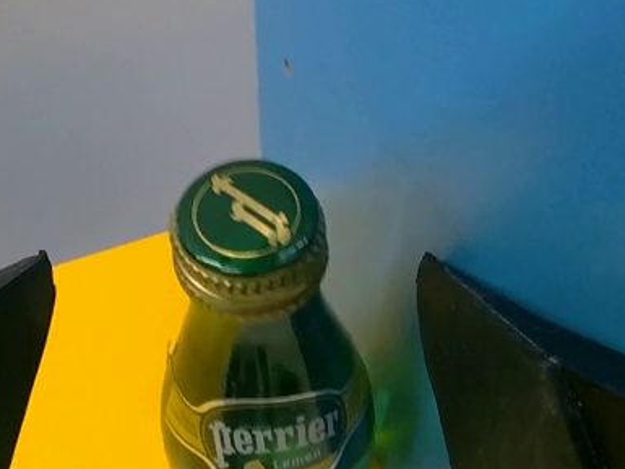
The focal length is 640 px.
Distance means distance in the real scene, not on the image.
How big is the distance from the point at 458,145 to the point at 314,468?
0.088m

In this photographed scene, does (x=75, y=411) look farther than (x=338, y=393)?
Yes

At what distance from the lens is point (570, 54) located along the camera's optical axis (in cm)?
8.9

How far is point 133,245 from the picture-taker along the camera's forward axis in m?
0.315

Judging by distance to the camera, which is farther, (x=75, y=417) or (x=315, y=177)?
(x=75, y=417)

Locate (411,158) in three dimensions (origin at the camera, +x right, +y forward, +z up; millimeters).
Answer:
(22, 148, 18)

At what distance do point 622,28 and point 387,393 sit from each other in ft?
0.554

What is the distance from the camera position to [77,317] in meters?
0.293

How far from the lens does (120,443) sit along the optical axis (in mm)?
265

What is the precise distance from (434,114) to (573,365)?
6.1 centimetres

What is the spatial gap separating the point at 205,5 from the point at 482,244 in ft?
0.763

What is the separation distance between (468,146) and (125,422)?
0.206 m

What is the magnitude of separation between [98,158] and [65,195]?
0.102ft

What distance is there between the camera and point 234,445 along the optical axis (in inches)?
6.07

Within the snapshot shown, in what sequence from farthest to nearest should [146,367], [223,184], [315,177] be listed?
[146,367] → [315,177] → [223,184]

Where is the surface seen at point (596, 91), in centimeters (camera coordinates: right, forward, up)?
(3.8, 8.7, 1.9)

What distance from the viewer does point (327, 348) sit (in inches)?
5.71

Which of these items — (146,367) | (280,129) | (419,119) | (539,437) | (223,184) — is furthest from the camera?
(146,367)

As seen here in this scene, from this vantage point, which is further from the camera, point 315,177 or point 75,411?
point 75,411

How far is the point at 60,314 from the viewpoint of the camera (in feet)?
0.962

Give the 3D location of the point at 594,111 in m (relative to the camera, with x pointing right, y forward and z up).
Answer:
(0.038, 0.088, 0.017)

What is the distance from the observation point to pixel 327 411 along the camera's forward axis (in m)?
0.154

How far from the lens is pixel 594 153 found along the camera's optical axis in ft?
0.300
